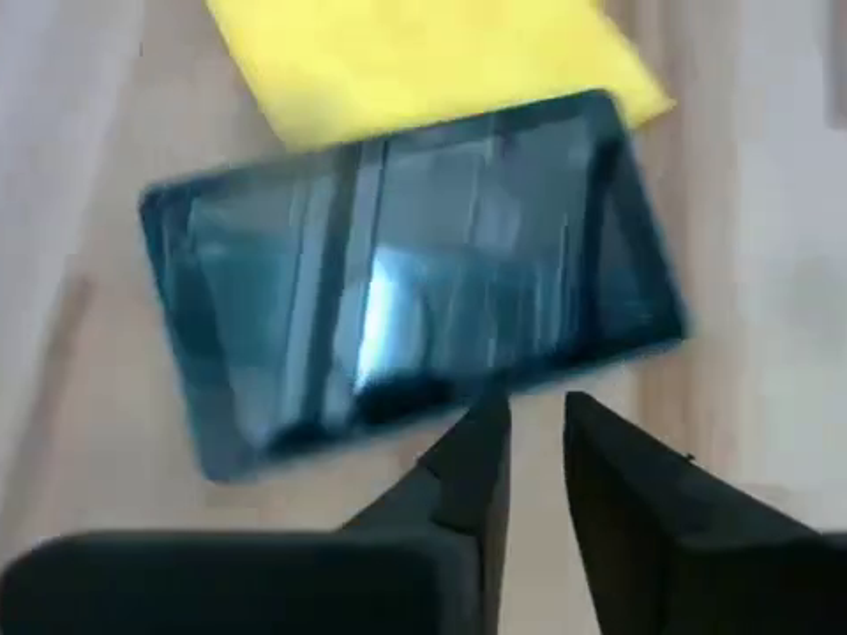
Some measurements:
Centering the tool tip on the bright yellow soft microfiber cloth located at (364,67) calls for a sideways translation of 6.4 cm left.
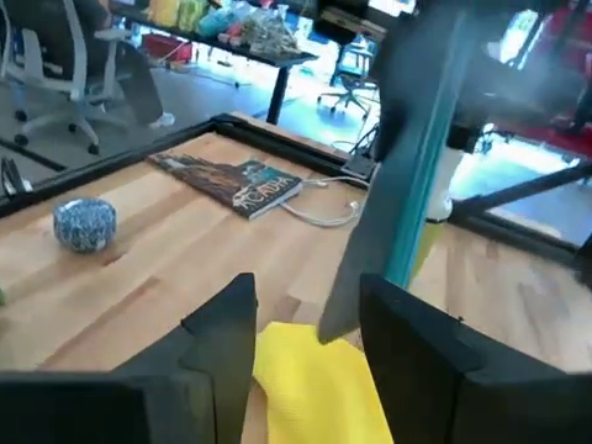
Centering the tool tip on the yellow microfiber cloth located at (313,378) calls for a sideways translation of 2.4 cm right.
